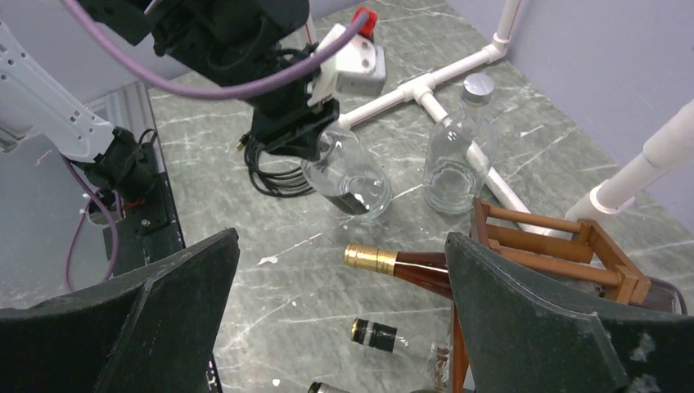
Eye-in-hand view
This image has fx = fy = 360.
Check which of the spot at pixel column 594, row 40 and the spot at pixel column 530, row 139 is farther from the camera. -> the spot at pixel column 530, row 139
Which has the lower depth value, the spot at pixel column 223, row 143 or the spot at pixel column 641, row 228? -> the spot at pixel column 641, row 228
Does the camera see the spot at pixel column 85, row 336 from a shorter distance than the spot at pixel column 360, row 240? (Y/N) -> Y
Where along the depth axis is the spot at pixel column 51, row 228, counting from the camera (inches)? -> 25.1 in
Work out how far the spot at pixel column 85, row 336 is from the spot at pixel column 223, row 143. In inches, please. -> 26.4 in
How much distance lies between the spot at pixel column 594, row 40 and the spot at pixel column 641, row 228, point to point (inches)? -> 11.6 in
